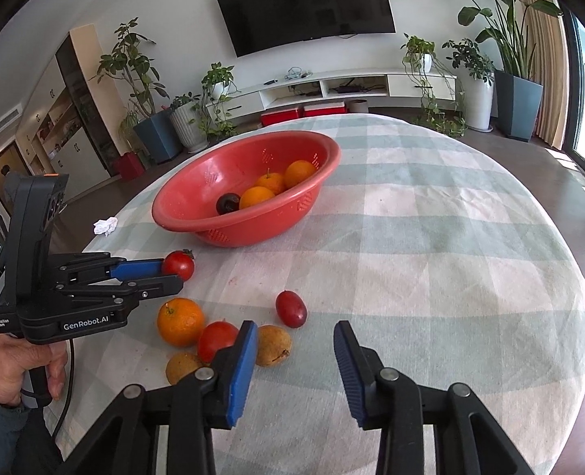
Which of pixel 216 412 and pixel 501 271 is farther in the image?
pixel 501 271

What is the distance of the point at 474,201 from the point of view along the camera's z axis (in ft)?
0.687

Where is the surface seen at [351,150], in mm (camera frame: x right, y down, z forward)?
(85, -128, 341)

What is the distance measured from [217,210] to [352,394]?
23.9 centimetres

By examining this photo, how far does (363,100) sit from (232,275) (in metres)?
2.086

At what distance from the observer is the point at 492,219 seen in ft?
0.608

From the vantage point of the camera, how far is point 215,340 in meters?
0.136

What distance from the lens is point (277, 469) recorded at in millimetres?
90

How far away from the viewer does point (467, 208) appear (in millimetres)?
203

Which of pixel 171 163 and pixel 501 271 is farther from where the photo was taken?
pixel 171 163

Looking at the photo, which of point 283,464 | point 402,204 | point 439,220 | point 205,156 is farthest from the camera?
point 205,156

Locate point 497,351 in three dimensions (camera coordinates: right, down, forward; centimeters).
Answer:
(12.9, 6.7, 10.4)

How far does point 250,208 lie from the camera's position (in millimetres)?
167

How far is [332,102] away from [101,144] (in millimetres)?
2855

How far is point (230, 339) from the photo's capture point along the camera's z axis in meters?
0.139

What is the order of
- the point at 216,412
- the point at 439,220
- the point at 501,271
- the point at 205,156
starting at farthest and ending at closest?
the point at 205,156 > the point at 439,220 > the point at 501,271 > the point at 216,412

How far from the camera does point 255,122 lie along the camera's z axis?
2146 millimetres

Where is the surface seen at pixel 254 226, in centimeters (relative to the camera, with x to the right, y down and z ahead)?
(-2.9, -0.9, 19.2)

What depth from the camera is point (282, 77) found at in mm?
1899

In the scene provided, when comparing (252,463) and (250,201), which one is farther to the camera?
(250,201)

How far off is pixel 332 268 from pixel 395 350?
0.079 metres

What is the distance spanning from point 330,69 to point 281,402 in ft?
7.543

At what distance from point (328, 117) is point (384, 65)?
1.795 meters
